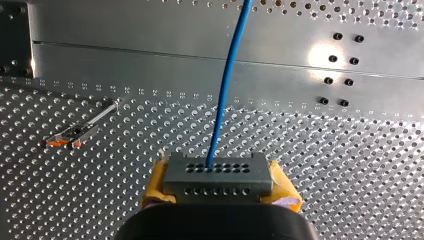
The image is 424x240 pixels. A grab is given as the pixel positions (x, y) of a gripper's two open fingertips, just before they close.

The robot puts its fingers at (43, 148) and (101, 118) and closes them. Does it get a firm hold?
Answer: Yes

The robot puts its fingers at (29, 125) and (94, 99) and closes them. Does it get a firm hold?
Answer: No

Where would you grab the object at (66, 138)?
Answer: [[71, 121], [75, 149]]

